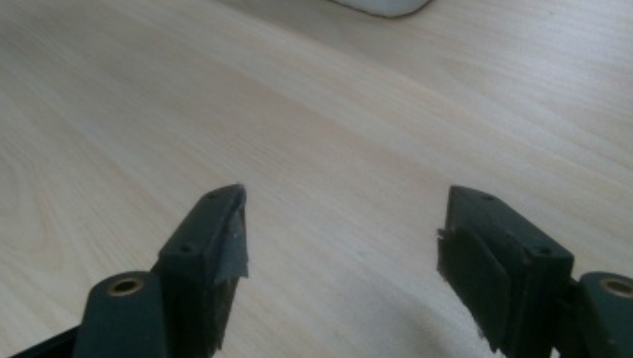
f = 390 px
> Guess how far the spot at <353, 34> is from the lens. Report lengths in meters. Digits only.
0.224
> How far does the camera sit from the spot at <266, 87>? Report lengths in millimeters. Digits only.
206
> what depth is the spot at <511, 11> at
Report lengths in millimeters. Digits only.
221
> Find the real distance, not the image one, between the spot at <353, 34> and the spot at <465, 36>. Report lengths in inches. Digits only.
2.4
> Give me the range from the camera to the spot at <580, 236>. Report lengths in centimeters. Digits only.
14.1
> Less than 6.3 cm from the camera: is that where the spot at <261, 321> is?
no
